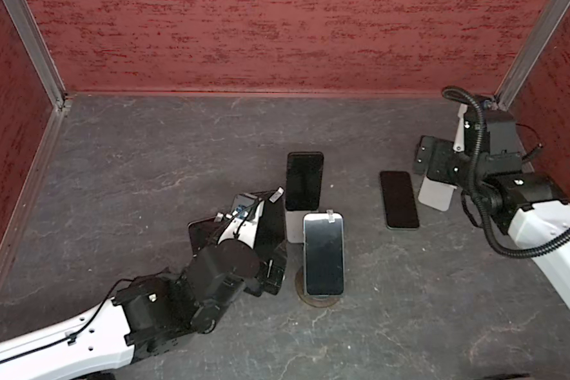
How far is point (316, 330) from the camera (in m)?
0.86
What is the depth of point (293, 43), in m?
1.13
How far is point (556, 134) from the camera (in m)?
1.07
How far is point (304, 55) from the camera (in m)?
1.16
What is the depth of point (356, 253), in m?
0.96
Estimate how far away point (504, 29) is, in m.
1.11
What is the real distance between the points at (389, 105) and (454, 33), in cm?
23.5
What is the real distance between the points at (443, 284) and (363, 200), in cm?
23.2
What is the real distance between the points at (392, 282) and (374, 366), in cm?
16.3
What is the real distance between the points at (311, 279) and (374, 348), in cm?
16.7
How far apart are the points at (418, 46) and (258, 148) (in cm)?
46.3
